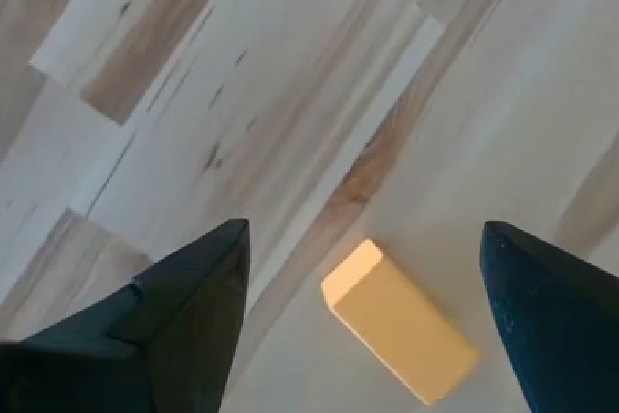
Input: Exceeds 4 cm in width: the orange-yellow block seen at (x=399, y=320)?
Output: no
Input: Longest visible extent of the orange-yellow block seen at (x=399, y=320)?
Output: 6.6 cm.
